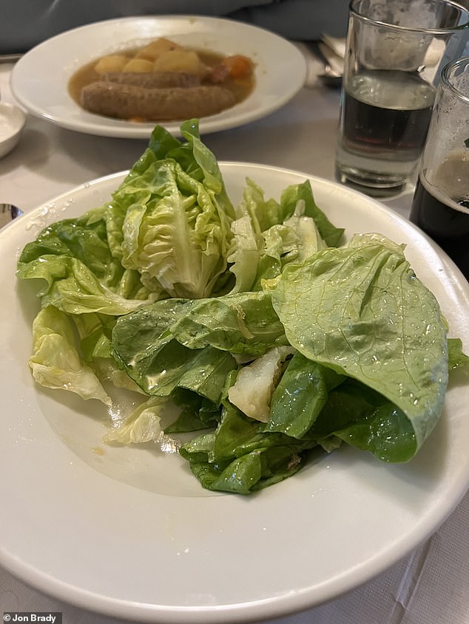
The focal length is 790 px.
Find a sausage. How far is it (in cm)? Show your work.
Pixel: (154, 101)
Endpoints: (81, 100), (234, 103)
Apparent size = sqrt((234 - 81)^2 + (103 - 100)^2) = 153 px
True size ≈ 13.1 cm
Distance from the camera = focal length * true size / apparent size = 790 * 13.1 / 153 = 67.6 cm
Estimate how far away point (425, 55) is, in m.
0.596
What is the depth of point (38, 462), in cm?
45.2
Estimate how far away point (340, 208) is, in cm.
56.1
